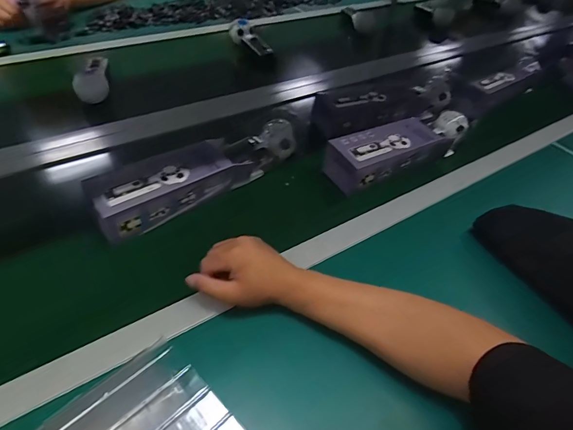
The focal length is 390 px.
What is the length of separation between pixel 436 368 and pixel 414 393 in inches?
1.50

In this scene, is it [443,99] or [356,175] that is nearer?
[356,175]

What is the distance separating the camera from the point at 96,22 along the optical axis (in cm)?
101.8

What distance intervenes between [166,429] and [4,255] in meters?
0.706

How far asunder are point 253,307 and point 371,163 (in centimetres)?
28.6

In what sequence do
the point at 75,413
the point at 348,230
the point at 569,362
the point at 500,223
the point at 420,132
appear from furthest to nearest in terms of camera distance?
the point at 348,230, the point at 420,132, the point at 500,223, the point at 569,362, the point at 75,413

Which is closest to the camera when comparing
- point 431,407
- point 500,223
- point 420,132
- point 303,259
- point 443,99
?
point 431,407

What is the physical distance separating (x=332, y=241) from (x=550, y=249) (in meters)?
0.465

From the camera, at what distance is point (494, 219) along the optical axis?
21.54 inches

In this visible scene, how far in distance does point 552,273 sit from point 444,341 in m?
0.234

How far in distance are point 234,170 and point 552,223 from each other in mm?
441

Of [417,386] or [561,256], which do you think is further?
[561,256]

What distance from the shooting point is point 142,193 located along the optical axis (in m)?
0.499

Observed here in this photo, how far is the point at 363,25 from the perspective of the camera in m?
1.147

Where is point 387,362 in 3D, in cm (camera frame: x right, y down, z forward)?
(10.6, 15.5, 40.9)

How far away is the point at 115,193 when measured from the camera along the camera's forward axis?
49.2cm

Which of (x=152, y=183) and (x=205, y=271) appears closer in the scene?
(x=205, y=271)

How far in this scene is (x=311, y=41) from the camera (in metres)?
1.322

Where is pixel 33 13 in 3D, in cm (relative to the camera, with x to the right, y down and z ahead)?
(-63.0, -50.1, 96.8)

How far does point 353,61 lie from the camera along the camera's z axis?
49.58 inches

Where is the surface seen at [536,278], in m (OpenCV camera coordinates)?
(0.336, 0.085, 0.524)

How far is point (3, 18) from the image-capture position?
3.107 feet

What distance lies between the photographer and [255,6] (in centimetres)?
122.4
